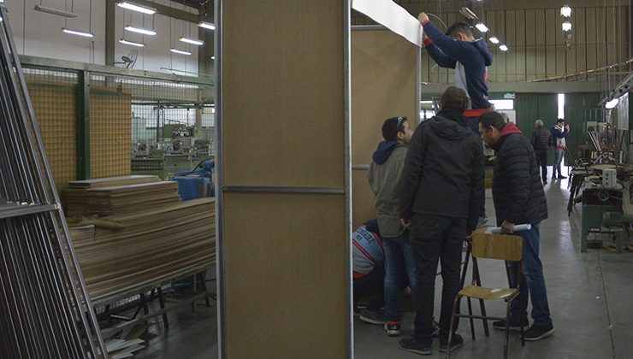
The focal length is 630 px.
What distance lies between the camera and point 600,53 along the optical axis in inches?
989

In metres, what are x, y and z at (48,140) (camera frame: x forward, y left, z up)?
(4.38, 1.86, 0.27)

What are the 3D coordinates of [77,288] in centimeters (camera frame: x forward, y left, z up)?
(306, 116, -53)

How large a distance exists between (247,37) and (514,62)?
25.1 m

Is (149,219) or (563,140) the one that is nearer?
(149,219)

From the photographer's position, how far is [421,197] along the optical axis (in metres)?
4.23

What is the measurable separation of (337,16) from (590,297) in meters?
4.14

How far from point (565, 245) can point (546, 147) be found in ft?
27.1

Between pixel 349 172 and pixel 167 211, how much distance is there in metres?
2.08

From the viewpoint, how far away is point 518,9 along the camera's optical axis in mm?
26328

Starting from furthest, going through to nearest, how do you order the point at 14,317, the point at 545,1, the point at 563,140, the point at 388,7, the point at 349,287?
the point at 545,1
the point at 563,140
the point at 388,7
the point at 349,287
the point at 14,317

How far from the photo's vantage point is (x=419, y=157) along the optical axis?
4230mm

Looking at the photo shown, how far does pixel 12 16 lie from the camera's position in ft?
63.5

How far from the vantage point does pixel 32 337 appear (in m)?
2.87

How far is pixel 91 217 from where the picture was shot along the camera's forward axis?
14.4 ft

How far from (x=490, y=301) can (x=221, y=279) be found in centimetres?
312

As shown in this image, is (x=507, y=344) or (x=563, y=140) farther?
(x=563, y=140)

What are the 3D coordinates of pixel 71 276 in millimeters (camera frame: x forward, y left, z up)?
(2988, 1159, -459)

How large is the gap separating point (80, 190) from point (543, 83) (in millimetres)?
22855

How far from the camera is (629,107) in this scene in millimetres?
8766

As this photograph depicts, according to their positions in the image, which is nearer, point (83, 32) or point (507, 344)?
point (507, 344)

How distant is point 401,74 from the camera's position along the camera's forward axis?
5.68 meters

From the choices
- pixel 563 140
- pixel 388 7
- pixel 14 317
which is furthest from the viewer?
pixel 563 140
